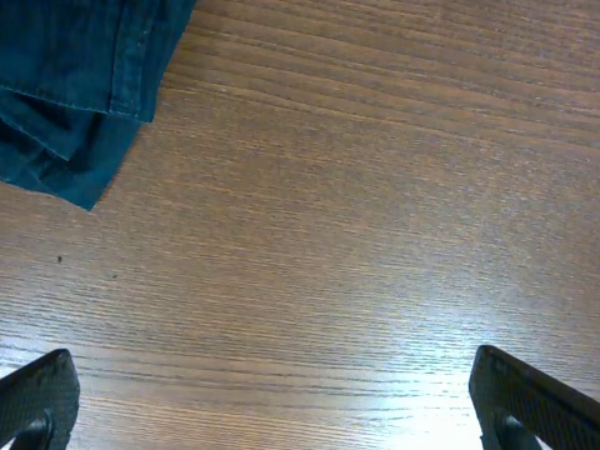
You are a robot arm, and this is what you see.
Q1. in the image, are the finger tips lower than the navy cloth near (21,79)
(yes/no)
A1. Yes.

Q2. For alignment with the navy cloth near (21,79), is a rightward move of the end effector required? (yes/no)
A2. no

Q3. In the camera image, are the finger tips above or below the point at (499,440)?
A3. The finger tips appear above the point at (499,440) in the camera image.

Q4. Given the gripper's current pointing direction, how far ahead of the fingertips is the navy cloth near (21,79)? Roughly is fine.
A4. About 10 cm, forward only.

